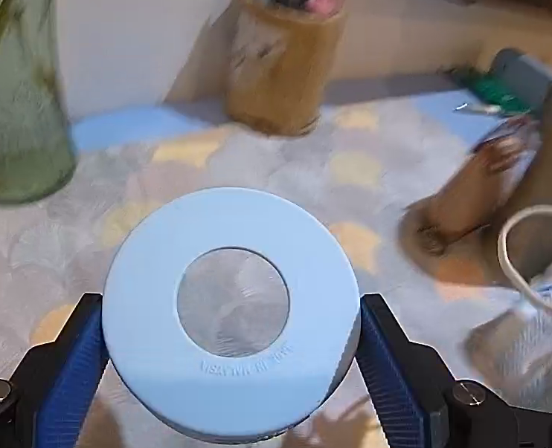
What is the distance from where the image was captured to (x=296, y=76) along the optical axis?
14.80 inches

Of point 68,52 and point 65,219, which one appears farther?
point 68,52

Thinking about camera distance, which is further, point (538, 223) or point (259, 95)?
point (259, 95)

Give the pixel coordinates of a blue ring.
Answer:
(230, 319)

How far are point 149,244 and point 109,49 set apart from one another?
0.301 metres

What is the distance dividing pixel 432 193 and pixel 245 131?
7.04 inches

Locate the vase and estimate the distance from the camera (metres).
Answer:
[11, 140], 0.282 metres

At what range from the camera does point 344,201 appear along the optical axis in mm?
364

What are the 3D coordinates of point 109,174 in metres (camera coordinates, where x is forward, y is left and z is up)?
(0.329, 0.125, 0.037)

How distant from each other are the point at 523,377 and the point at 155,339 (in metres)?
0.251

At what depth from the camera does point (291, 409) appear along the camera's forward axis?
104 millimetres

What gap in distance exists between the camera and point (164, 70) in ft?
1.315

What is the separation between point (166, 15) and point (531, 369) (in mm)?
393

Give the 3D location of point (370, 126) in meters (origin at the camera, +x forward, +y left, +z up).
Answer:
(0.457, -0.098, 0.098)

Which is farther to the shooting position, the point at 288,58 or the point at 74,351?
the point at 288,58

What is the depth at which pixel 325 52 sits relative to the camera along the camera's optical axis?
370mm

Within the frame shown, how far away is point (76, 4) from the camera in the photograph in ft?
1.005

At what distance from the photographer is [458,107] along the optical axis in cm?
57.5

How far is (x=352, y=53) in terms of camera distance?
528mm
